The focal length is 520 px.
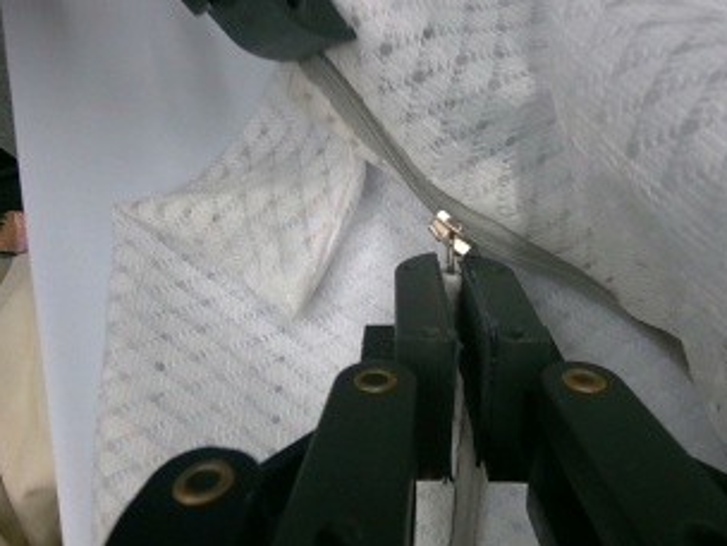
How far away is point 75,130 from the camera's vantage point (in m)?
0.151

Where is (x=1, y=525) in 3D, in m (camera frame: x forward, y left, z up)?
(0.180, 0.118, -0.083)

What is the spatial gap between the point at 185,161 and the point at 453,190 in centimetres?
7.6

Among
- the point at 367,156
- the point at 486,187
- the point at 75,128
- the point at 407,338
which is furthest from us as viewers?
the point at 75,128

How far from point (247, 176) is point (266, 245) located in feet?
0.064

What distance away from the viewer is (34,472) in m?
0.183

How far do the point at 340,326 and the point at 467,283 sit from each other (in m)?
0.043

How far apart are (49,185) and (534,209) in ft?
0.426

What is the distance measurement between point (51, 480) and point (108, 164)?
0.363 ft

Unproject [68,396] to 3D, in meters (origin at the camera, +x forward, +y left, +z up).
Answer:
(0.133, 0.072, -0.030)

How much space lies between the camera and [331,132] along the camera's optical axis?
0.130 meters

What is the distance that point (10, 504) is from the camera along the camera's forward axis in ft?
0.611

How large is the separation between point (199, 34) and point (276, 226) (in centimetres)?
6.3

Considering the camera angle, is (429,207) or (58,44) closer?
(429,207)

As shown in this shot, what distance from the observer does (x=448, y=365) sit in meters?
0.069

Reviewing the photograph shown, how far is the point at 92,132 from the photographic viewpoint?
0.491ft

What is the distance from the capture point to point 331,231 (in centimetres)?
12.6

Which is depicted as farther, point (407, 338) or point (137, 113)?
point (137, 113)

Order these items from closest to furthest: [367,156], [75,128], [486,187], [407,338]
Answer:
[407,338] < [486,187] < [367,156] < [75,128]

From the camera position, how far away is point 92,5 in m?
0.160

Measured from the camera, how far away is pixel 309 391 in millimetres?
118

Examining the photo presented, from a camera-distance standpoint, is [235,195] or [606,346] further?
[235,195]

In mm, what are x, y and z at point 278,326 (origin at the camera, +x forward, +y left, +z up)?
(123, 19, -13)
